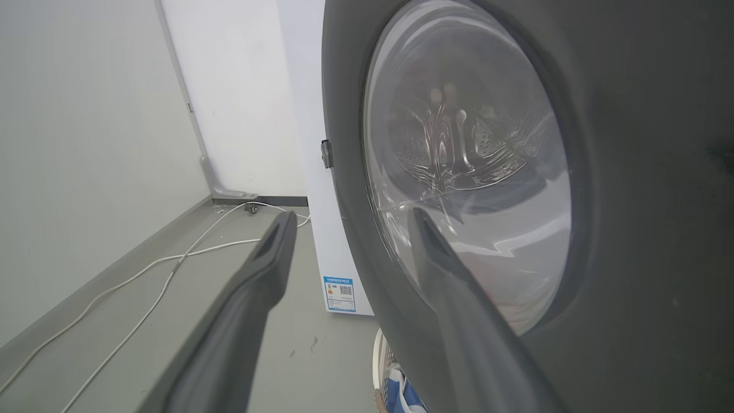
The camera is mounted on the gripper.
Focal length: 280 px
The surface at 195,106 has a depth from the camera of 44.9in.
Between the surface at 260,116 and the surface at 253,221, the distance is 17.3in.
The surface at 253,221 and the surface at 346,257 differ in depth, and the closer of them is the surface at 346,257.
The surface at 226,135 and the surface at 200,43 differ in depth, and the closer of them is the surface at 200,43.
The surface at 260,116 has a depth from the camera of 43.9in.
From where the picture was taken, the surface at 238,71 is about 41.0in away.
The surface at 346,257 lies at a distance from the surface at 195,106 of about 38.7in.
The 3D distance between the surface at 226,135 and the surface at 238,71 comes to 10.9in.
